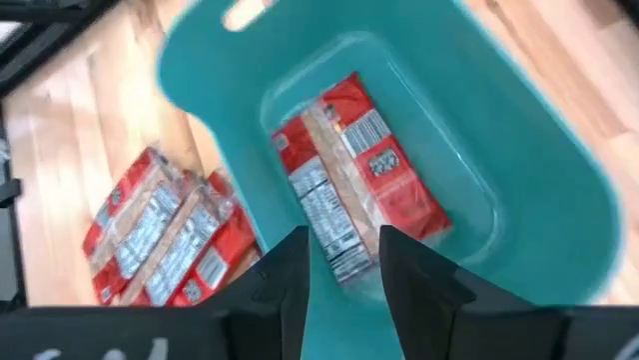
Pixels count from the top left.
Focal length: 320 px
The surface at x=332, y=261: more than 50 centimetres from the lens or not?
no
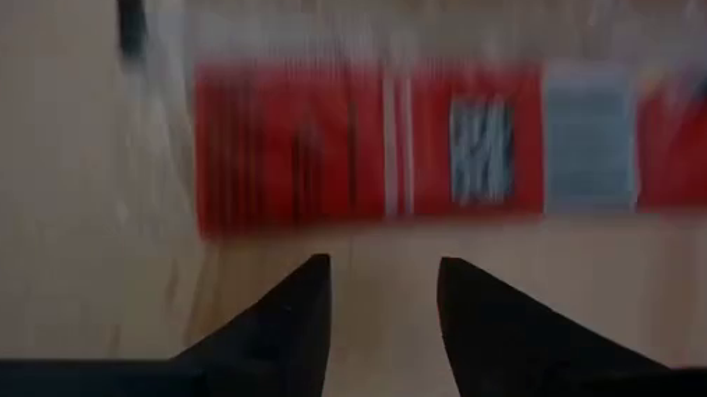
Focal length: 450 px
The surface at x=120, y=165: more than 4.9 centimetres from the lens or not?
yes
